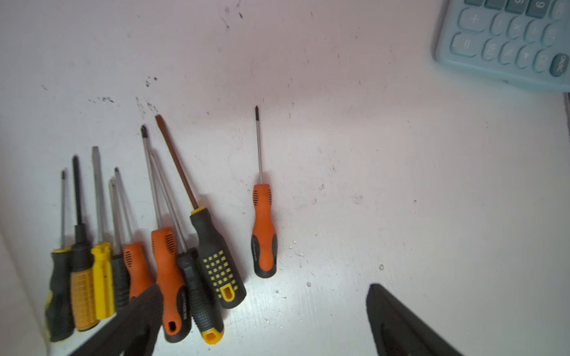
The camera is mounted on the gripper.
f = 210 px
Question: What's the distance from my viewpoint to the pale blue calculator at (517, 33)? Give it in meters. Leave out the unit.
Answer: 0.204

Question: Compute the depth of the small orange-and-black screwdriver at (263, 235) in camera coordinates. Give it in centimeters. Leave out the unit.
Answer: 19.9

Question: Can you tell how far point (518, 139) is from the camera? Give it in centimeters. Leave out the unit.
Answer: 23.5

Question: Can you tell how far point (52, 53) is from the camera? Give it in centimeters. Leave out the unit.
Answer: 19.2

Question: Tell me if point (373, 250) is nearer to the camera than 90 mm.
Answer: nope

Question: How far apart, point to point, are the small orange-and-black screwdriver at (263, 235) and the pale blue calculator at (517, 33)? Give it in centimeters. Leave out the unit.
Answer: 28.3

